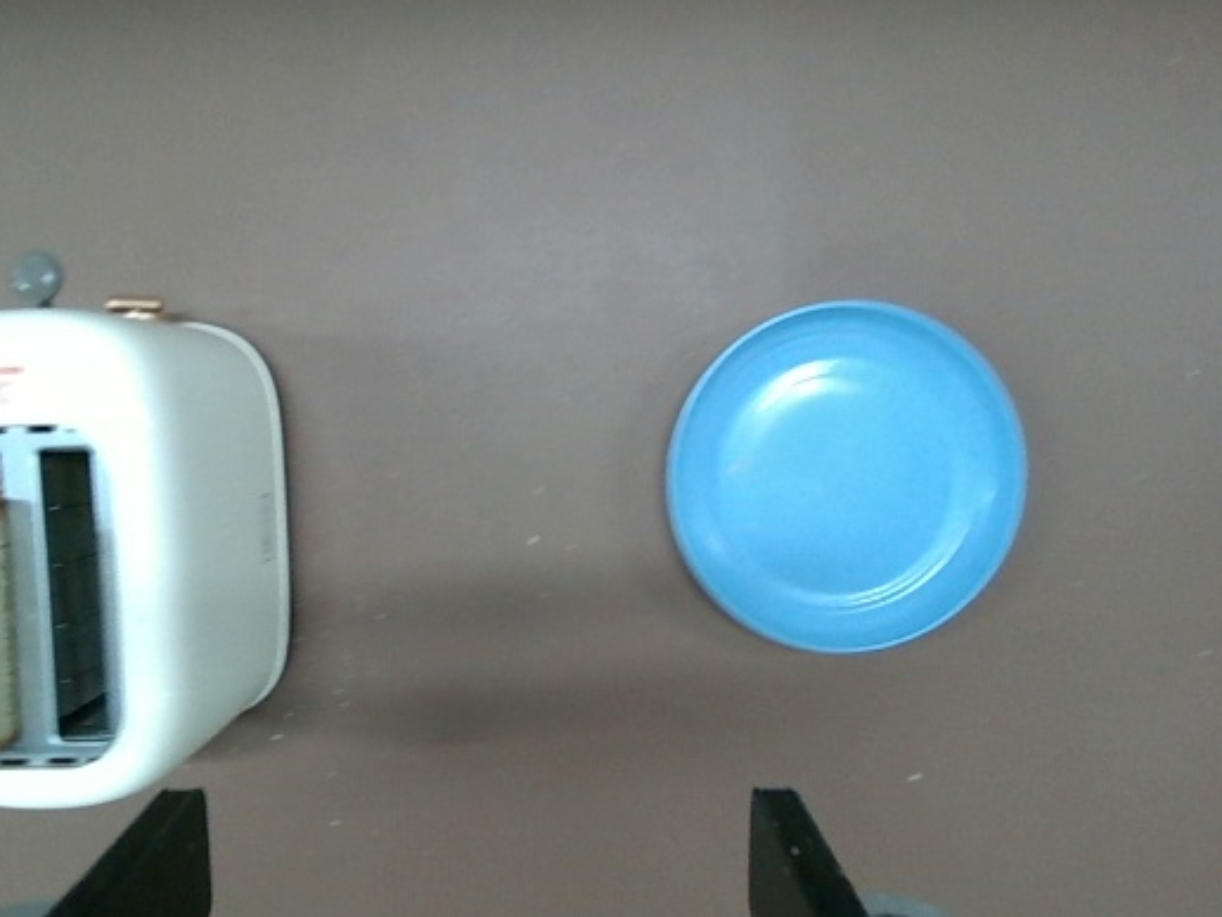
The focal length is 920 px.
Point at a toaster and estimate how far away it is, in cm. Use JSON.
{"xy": [119, 425], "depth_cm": 38.8}
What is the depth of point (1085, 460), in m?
0.533
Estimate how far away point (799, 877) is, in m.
0.120
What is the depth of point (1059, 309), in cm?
52.8
